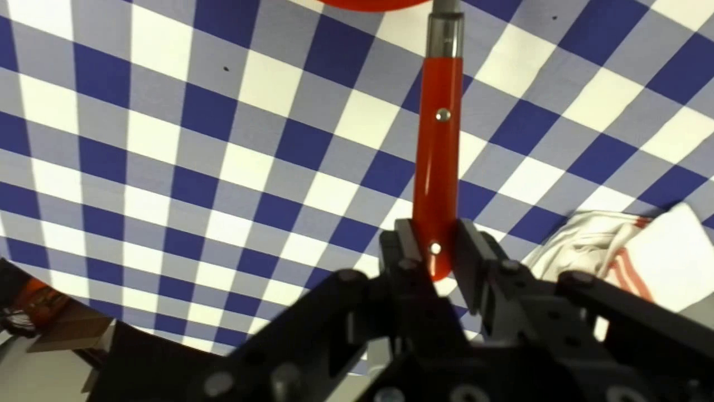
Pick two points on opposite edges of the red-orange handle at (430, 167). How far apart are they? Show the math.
Real size: about 1.6 cm
Edge pixels: (416, 167), (457, 169)
Size in pixels = sqrt((457 - 416)^2 + (169 - 167)^2) = 41 px
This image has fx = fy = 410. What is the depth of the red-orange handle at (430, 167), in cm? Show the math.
Distance from the camera = focal length * real size / size in pixels = 410 * 1.6 / 41 = 16.0 cm
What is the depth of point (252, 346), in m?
0.092
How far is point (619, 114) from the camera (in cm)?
32.3
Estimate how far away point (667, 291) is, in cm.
43.3
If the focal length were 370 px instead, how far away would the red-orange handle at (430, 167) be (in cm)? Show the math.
Distance from the camera = focal length * real size / size in pixels = 370 * 1.6 / 41 = 14.4 cm
